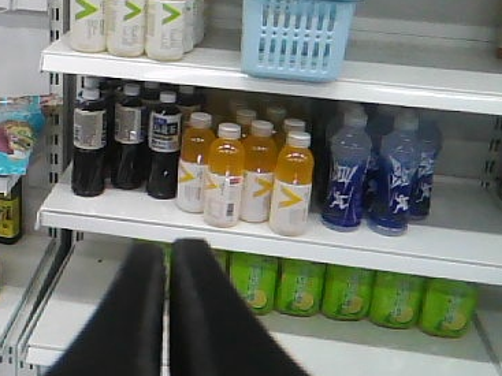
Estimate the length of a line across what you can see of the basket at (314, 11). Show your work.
Physical size ~ 16.4 cm
Edges: (242, 8), (353, 14)
Size in pixels = sqrt((353 - 242)**2 + (14 - 8)**2) = 111 px
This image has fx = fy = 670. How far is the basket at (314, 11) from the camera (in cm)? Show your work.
Depth = focal length * physical size / size in pixels = 670 * 16.4 / 111 = 99.0 cm
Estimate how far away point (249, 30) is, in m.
1.039
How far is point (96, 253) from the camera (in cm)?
155.5
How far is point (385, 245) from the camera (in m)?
1.187
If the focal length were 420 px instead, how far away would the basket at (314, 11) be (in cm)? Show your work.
Depth = focal length * physical size / size in pixels = 420 * 16.4 / 111 = 62.1 cm
